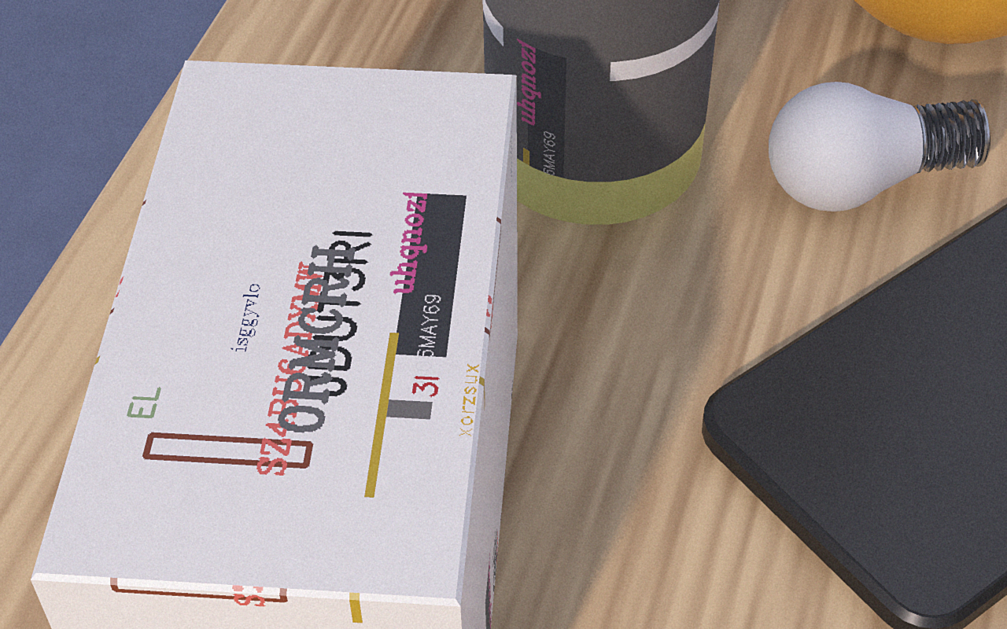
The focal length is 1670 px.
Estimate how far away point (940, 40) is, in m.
0.439
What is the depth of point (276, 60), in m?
0.453
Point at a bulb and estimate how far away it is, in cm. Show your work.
Position in the image: (868, 143)
Opposite edges: (771, 167), (976, 99)
Span in pixels = √((976 − 771)² + (167 − 99)²) = 216 px
True span ≈ 5.4 cm
Depth = focal length × true span / span in pixels = 1670 × 5.4 / 216 = 41.8 cm
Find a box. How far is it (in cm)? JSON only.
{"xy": [302, 363], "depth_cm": 28.0}
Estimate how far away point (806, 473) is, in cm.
35.4
